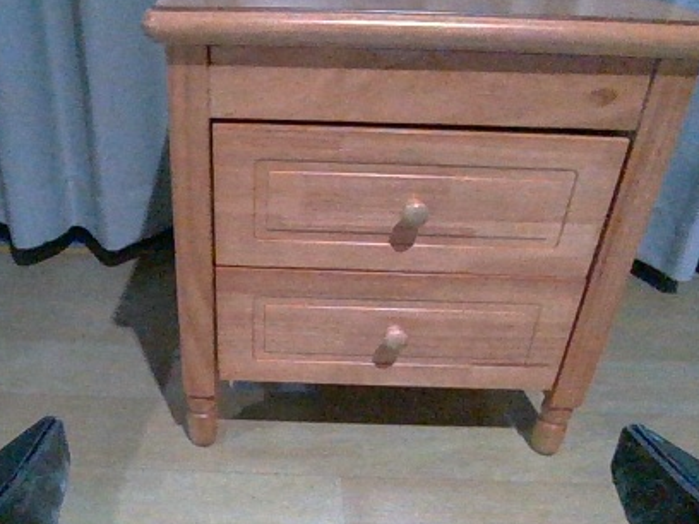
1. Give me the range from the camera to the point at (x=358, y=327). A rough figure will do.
Estimated at 27in.
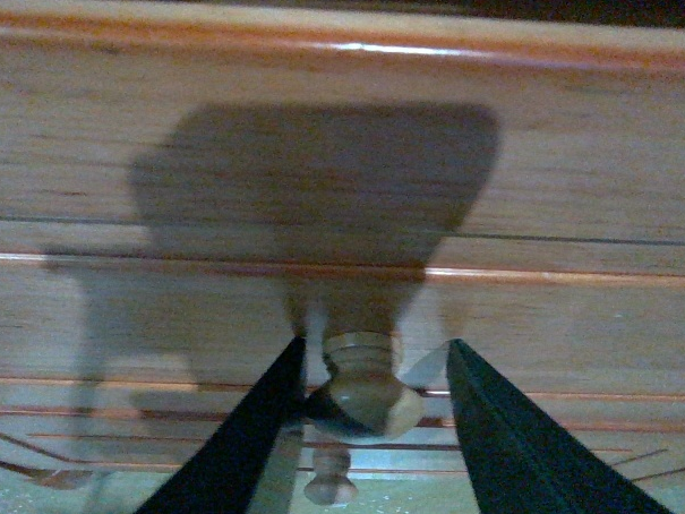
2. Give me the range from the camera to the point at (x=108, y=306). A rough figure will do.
Estimated at 3in.
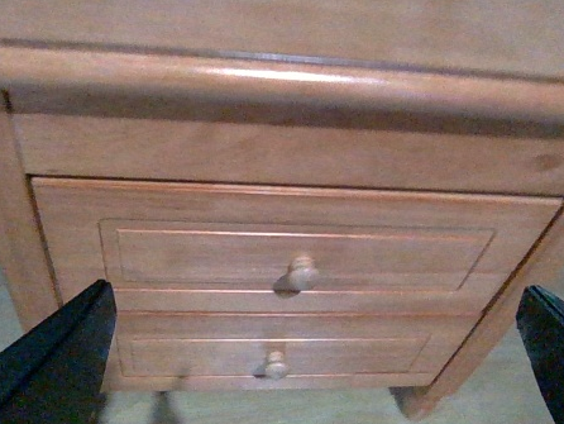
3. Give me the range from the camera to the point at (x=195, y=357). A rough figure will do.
Estimated at 19in.
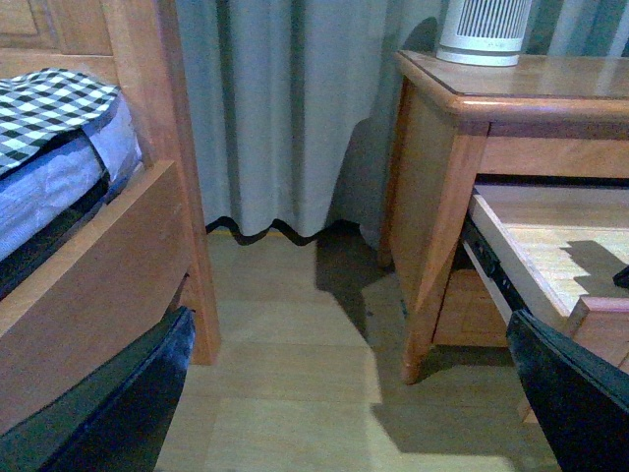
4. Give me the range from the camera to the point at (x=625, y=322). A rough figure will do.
Estimated at 10in.
